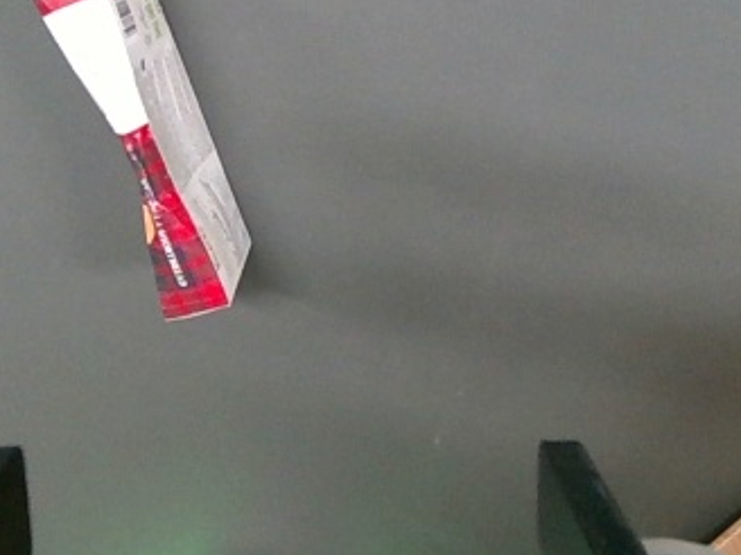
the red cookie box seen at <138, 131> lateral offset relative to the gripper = left 4 inches
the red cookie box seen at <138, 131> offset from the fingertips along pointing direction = 13 inches
